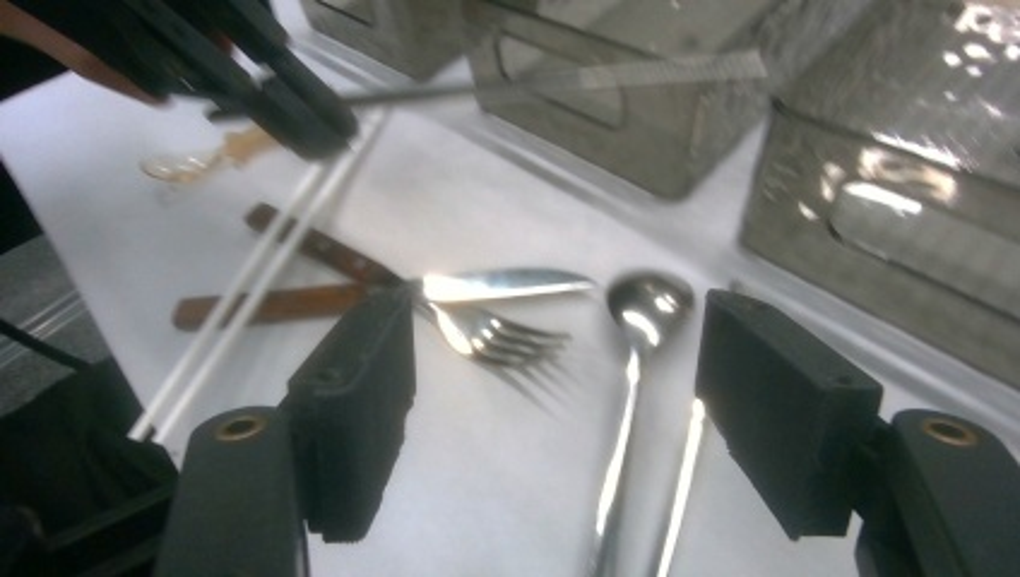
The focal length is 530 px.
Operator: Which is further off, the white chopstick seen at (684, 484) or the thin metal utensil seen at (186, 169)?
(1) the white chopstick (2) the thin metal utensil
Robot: (2) the thin metal utensil
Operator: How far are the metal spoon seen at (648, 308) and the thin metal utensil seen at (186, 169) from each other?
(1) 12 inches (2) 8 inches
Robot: (1) 12 inches
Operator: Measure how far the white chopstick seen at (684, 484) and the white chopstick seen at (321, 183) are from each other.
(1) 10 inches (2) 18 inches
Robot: (1) 10 inches
